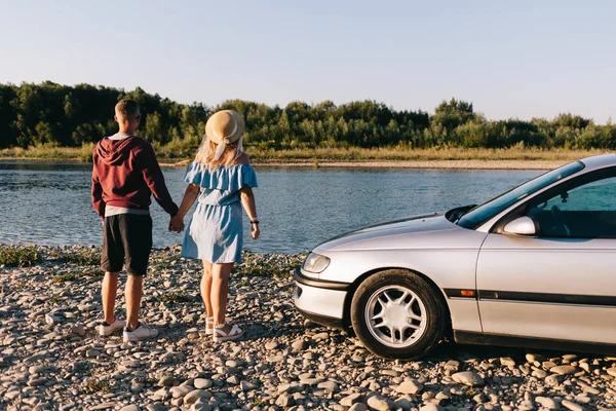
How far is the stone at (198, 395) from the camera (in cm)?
393.8
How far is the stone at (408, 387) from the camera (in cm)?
405.9
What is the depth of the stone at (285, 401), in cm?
387.9
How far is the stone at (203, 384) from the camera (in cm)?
416.8
